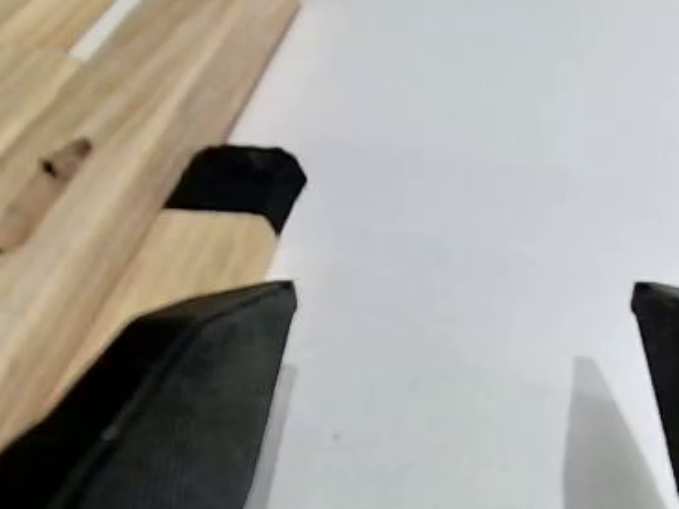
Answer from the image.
Measured from the camera, the black end cap at (237, 183) is 13.9 cm away.
Of the surface at (281, 275) and the surface at (430, 56), the lower depth value goes to the surface at (281, 275).
Of the surface at (253, 61) and the surface at (373, 251), the more remote from the camera is the surface at (253, 61).
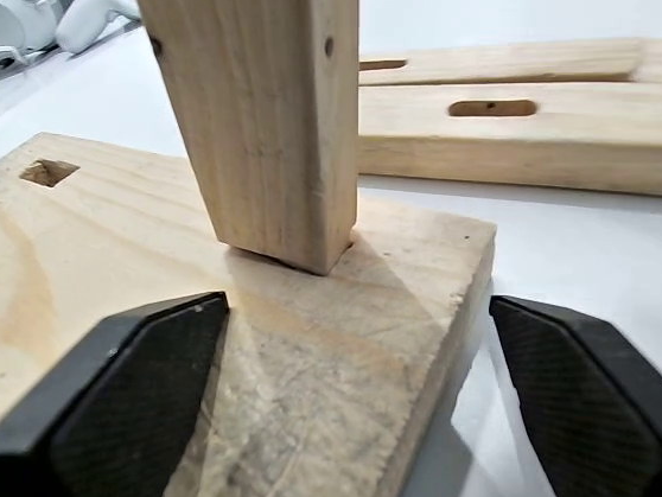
Measured from the camera, the standing leg at (263, 112) is 7.8 cm away.
Of the surface at (330, 141) and the surface at (0, 343), the lower depth value goes to the surface at (330, 141).
Of the surface at (337, 482) and the surface at (236, 154), the more remote from the camera is the surface at (236, 154).
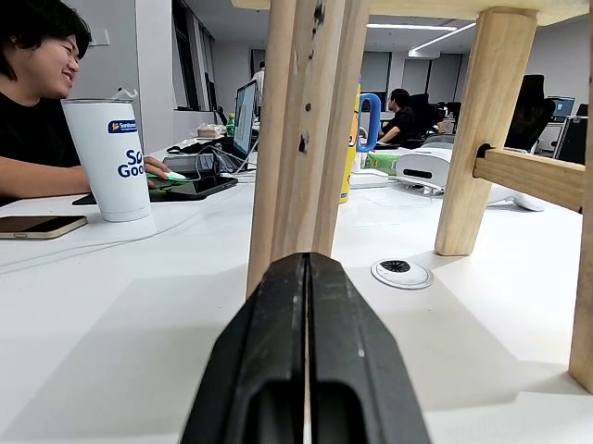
Measured from the camera, the crossbar at (528, 176) is 20.5 cm away.
Of the surface at (85, 121) and the surface at (70, 359), the lower depth value goes to the surface at (70, 359).
Of the surface at (385, 177) and the surface at (323, 302), the more remote from the camera is the surface at (385, 177).
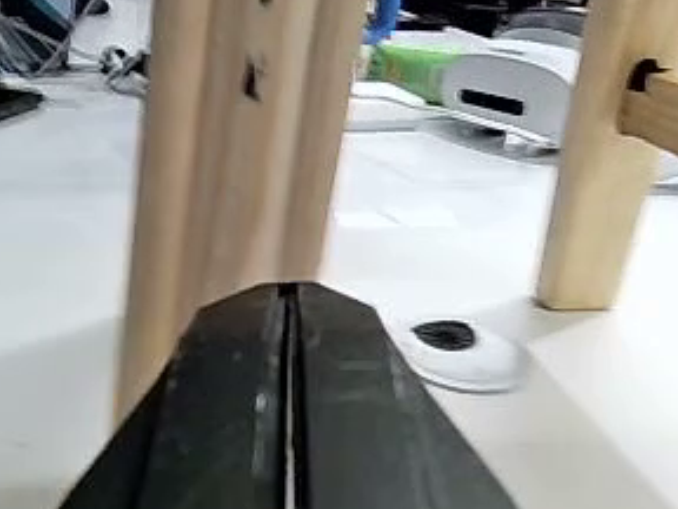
Measured from the camera, the surface at (43, 29) is 87.6 cm away.
Of the surface at (111, 467) and the surface at (577, 352), the more remote from the camera is the surface at (577, 352).
